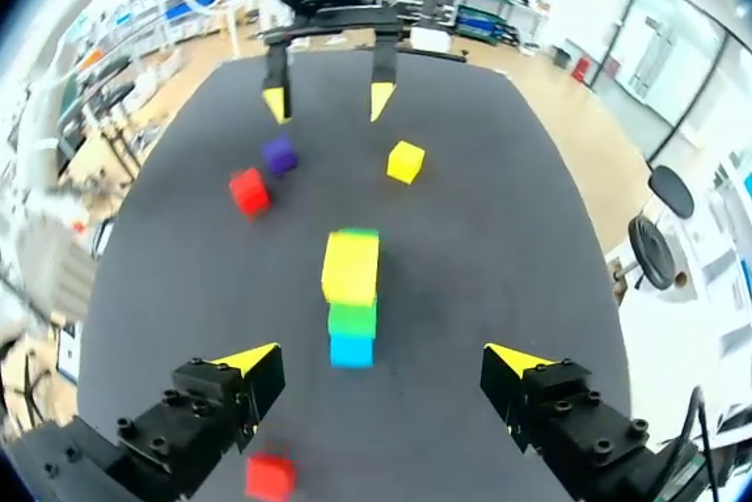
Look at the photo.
Operator: If I tell you to grab whichever is farther left in the image, which do you take, the purple cube at pixel [281, 156] or the yellow cube at pixel [405, 159]?
Robot: The purple cube.
Operator: Is the yellow cube at pixel [405, 159] the wrong answer to 'which is more to the right in this image, the yellow cube at pixel [405, 159] or the purple cube at pixel [281, 156]?'
Robot: No.
Operator: If the photo were flipped upside down, which of the red cube at pixel [250, 195] or the blue cube at pixel [353, 351] would end up nearer the bottom edge?
Robot: The red cube.
